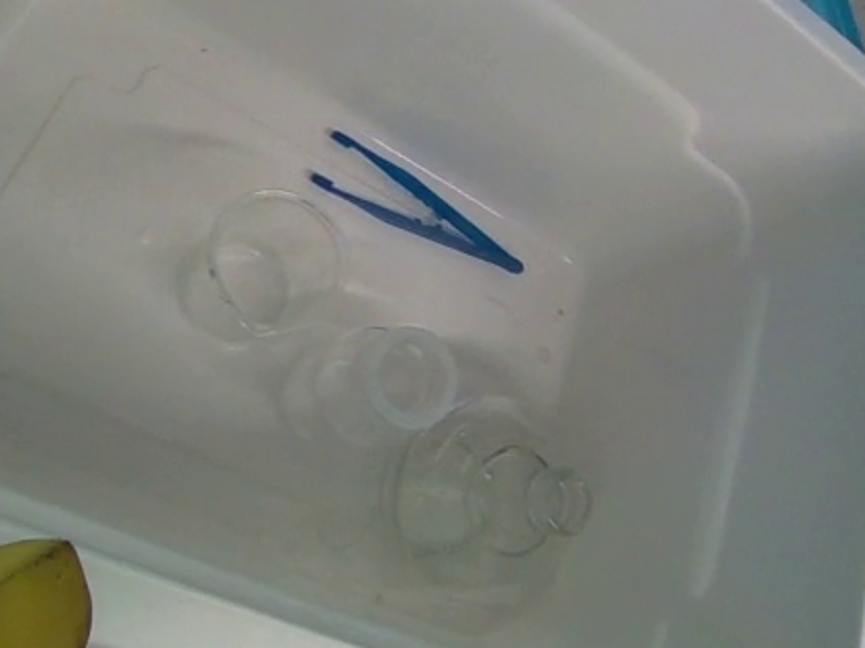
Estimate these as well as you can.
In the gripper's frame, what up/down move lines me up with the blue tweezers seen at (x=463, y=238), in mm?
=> down: 74
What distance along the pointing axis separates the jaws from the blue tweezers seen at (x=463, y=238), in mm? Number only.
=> 283
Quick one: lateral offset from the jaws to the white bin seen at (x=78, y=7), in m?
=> left: 0.160
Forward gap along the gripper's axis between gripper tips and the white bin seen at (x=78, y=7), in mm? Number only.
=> 262
